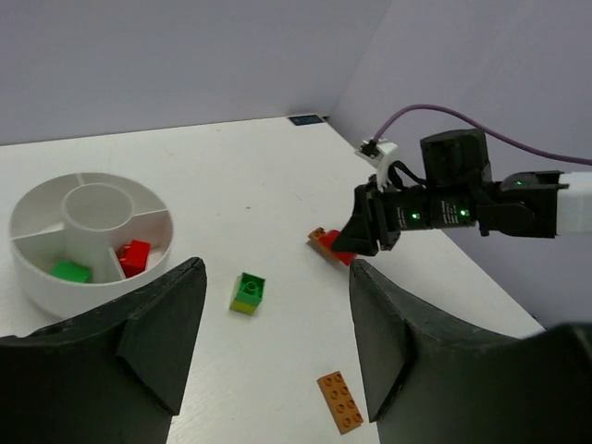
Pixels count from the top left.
The gripper backs away from the green lego @ column 67, row 270 by moving to the right.
In order to be centred horizontally, the red lego @ column 132, row 256 would have to be shifted to the right.
